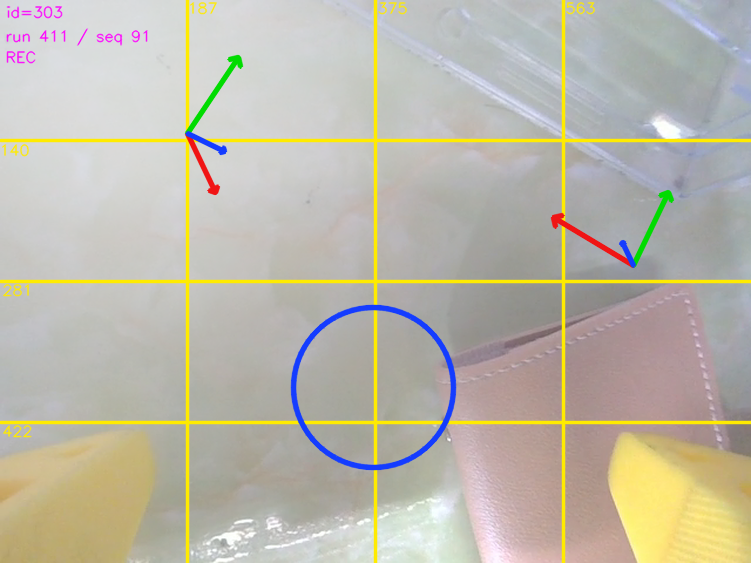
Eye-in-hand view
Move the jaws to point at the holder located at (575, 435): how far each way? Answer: 1.8 inches right, then 0.4 inches down
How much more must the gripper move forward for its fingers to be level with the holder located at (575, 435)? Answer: 0.3 inches
